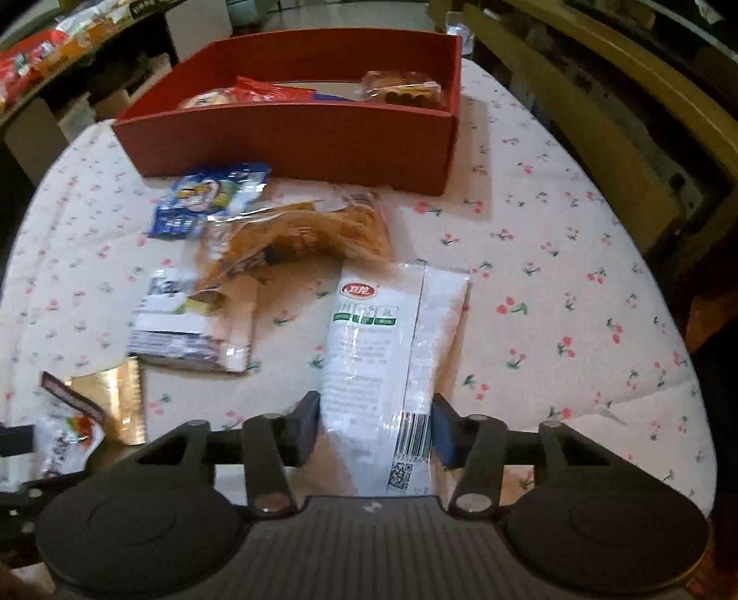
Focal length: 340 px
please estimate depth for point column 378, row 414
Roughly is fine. 131 millimetres
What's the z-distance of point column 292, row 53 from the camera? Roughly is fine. 289 millimetres
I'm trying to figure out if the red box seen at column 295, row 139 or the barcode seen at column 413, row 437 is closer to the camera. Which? the barcode
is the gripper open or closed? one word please open
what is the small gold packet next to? a small white and dark packet
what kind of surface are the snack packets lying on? they're on a table covered with a white cloth that has a small red cherry-like print.
